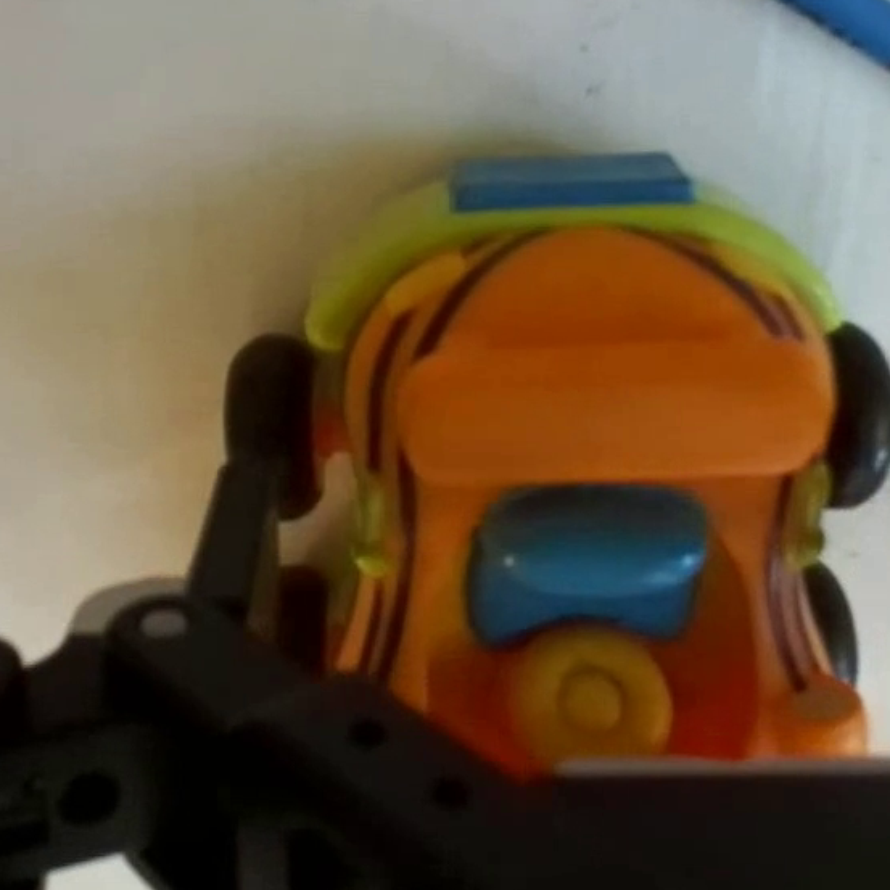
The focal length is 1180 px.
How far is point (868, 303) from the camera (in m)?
0.188
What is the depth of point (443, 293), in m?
0.150
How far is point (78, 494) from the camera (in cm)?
20.1
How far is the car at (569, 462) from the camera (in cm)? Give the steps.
Physical span ≈ 6.0 cm
Edges: (353, 474), (828, 449)
Span in the image = √((828 - 353)² + (474 - 449)²) = 476 px
Distance = focal length × physical span / span in the image = 1180 × 6.0 / 476 = 14.9 cm
